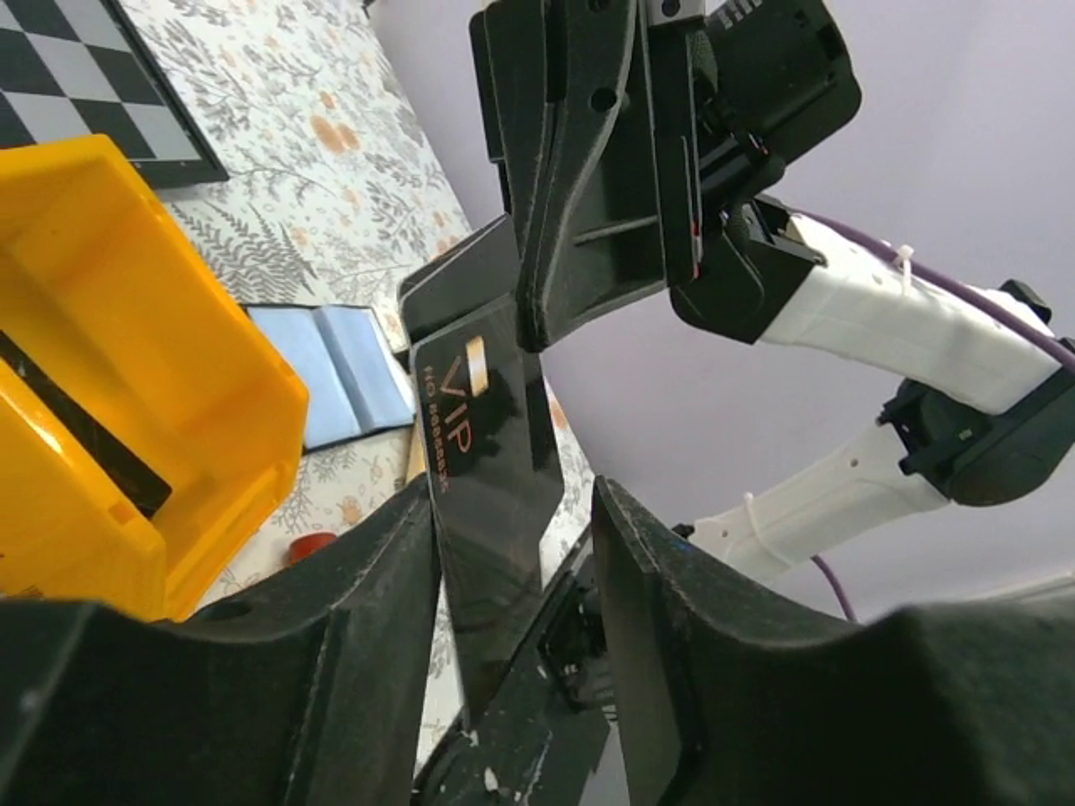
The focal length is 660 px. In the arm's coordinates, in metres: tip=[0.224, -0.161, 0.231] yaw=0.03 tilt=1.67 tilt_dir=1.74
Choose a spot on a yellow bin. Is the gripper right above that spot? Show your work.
Yellow bin: at (155, 412)
Where the gripper would land: (487, 502)
Gap right in the image ~ -0.017 m
Gap up in the image ~ 0.145 m
Image right, in the arm's axes = (cos(yaw), sin(yaw)) = (cos(0.03), sin(0.03)) = (1.000, 0.030)
Image up, in the arm's axes = (-sin(yaw), cos(yaw)) = (-0.030, 1.000)
Move = gap right * image right + gap up * image up = -0.017 * (1.000, 0.030) + 0.145 * (-0.030, 1.000) = (-0.021, 0.144) m
New position = tip + move = (0.224, -0.161) + (-0.021, 0.144) = (0.203, -0.017) m
Distance to move = sqrt((-0.021)**2 + 0.144**2) = 0.146 m
Lined up (within 0.02 m)? 0.146 >= 0.02, so no
